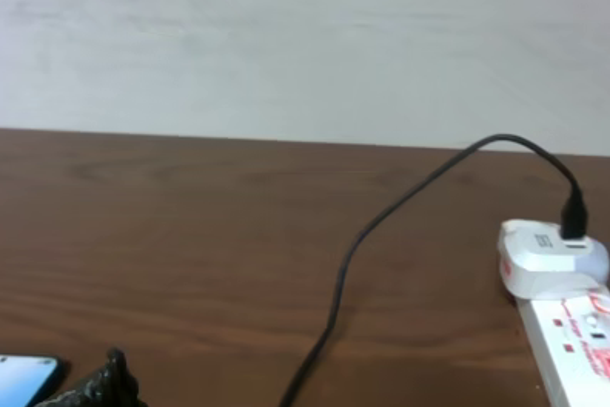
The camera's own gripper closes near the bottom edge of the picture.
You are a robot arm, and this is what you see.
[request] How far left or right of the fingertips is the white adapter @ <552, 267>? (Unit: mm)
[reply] My estimate is 117 mm right.
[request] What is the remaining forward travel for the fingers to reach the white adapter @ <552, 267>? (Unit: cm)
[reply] Something like 21.1 cm.
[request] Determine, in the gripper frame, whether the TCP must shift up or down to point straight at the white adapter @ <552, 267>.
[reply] You'd move down.
